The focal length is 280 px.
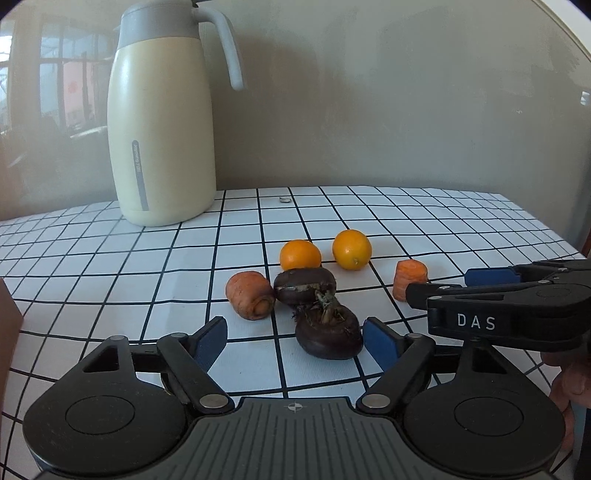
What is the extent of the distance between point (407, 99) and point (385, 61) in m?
0.075

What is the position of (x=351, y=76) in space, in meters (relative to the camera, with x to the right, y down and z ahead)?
(0.085, -0.273, 0.352)

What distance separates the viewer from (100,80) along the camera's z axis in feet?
0.926

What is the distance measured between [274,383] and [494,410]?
0.123 meters

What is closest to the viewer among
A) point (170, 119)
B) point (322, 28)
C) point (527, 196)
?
point (170, 119)

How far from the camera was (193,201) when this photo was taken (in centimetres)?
30.3

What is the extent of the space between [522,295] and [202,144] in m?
0.317

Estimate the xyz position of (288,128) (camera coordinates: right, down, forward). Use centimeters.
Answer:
(-1.1, -19.0, 38.5)

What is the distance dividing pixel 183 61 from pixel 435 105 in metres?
0.406

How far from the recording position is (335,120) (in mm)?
388

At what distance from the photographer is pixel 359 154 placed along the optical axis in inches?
16.64

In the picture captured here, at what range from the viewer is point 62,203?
365 mm

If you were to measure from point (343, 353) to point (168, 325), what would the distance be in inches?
4.79

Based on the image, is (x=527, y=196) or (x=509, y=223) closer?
(x=509, y=223)

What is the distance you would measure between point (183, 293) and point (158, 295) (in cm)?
2.2

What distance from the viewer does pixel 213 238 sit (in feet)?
0.921

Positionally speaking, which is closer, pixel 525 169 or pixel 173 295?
pixel 173 295

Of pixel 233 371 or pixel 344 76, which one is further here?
pixel 344 76

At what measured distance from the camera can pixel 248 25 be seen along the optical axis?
290 millimetres

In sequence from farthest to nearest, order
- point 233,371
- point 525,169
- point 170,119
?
point 525,169
point 170,119
point 233,371

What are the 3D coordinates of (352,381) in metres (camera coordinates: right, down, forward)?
(0.034, 0.075, 0.149)

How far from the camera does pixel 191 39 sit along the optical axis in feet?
0.709

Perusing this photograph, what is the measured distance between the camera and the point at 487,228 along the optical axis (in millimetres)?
334
